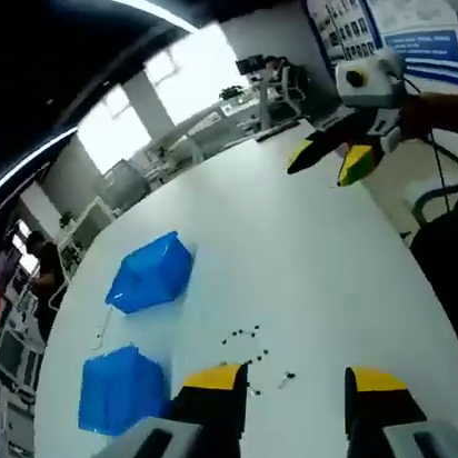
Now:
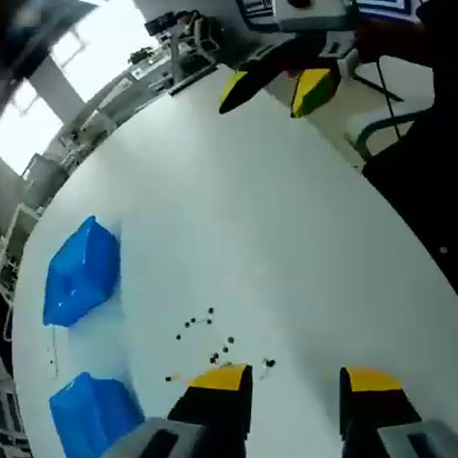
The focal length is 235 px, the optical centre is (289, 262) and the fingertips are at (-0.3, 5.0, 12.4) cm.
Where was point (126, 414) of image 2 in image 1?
[154, 392]
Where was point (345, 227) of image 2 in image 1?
[376, 277]
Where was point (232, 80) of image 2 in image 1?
[300, 147]
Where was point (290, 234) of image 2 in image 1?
[333, 277]
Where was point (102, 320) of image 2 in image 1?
[162, 316]
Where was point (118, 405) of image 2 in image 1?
[151, 383]
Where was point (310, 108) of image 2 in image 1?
[354, 179]
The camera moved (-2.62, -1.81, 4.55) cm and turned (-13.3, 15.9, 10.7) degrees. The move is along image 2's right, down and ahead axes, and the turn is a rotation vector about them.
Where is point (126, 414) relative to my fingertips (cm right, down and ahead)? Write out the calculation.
In image 1: (154, 392)
Lens distortion: too large to triangulate
Depth ≈ 16.4 cm
Right of the camera ≈ -17.4 cm
Down from the camera ≈ 16.1 cm
Offset = (right, down, depth) − fingertips = (-17.4, 16.1, 16.4) − (-0.3, 5.0, 12.4) = (-17.1, 11.1, 4.0) cm
Between the fingers? no
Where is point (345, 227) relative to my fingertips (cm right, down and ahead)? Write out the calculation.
In image 1: (376, 277)
Lens distortion: too large to triangulate
Depth ≈ 20.6 cm
Right of the camera = (x − centre x) × depth ÷ focal length = (345 − 289) × 20.6 ÷ 235 = 4.9 cm
Down from the camera = (y − centre y) × depth ÷ focal length = (227 − 262) × 20.6 ÷ 235 = -3.1 cm
Offset = (right, down, depth) − fingertips = (4.9, -3.1, 20.6) − (-0.3, 5.0, 12.4) = (5.2, -8.1, 8.2) cm
Between the fingers? no
